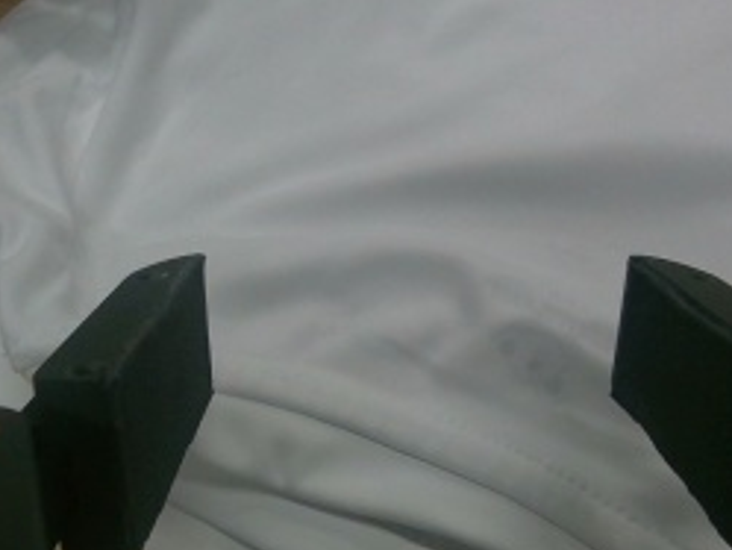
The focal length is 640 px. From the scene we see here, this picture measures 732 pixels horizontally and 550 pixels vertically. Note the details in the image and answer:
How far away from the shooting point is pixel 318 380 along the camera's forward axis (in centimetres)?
12.3

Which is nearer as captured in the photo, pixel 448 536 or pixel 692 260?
pixel 448 536

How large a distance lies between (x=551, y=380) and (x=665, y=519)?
2.9cm

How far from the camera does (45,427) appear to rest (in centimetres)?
6.5

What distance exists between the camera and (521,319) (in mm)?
127

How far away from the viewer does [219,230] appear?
14.2cm

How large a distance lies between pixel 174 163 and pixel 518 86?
0.087 meters

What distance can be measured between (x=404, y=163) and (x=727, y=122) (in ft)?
0.254

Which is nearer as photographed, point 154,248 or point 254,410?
point 254,410

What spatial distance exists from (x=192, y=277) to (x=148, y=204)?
6.4 cm

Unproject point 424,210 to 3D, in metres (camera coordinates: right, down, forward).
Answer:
(0.013, -0.014, 0.142)

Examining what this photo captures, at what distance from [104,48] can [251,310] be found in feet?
0.320

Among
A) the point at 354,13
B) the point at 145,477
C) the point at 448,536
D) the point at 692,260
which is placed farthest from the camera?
the point at 354,13

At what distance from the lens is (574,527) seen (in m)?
0.107

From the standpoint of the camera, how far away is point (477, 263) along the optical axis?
134mm

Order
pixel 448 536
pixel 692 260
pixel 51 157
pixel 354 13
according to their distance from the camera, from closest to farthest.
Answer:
pixel 448 536
pixel 692 260
pixel 51 157
pixel 354 13

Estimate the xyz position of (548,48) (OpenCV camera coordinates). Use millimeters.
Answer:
(48, -60, 167)

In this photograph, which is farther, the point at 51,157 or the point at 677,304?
the point at 51,157

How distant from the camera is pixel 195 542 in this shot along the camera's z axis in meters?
0.109

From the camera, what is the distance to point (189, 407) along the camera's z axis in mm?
88

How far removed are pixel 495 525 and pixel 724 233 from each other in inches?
3.09

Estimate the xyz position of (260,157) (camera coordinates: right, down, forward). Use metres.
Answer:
(-0.025, -0.028, 0.152)

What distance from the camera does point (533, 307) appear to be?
0.128 metres
